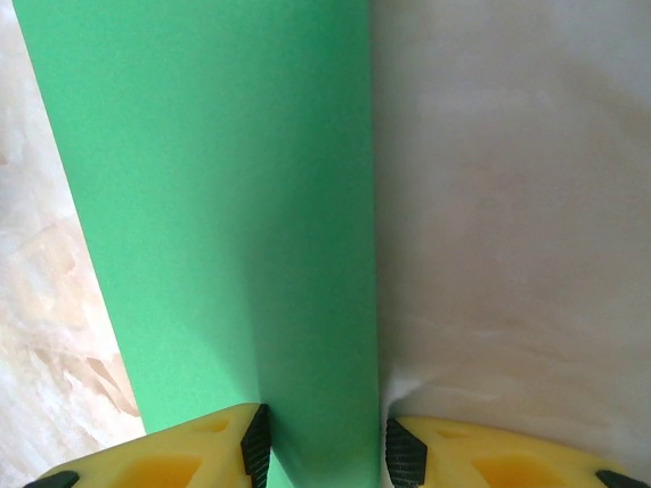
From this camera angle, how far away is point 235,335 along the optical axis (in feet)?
0.321

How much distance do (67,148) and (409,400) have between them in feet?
0.319

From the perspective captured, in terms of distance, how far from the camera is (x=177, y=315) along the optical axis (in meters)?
0.108

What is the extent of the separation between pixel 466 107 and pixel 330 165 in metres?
0.022

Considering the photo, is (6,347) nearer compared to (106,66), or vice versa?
(106,66)

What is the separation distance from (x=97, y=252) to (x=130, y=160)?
3.5 cm

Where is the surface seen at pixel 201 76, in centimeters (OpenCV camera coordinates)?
(-2.1, -2.9, 7.8)

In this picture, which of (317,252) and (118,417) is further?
(118,417)

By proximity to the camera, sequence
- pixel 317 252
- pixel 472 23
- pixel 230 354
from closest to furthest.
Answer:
pixel 472 23 → pixel 317 252 → pixel 230 354

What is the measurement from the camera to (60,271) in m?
0.136

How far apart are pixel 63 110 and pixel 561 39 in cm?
10.3

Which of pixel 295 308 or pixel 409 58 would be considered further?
pixel 295 308

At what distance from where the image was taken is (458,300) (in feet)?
0.234

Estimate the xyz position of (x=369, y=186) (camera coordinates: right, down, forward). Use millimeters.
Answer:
(7, -9, 71)

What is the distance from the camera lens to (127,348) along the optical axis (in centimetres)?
13.0

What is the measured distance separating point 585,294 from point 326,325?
0.141 ft

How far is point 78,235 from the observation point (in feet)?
0.403

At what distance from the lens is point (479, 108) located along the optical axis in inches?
2.34

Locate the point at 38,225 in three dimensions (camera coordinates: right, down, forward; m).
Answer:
(-0.084, -0.005, 0.132)

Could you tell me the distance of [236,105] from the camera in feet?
0.249

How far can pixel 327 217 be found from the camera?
7.5 cm

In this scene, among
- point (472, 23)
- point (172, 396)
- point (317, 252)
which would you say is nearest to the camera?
point (472, 23)

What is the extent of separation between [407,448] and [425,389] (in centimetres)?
1.1
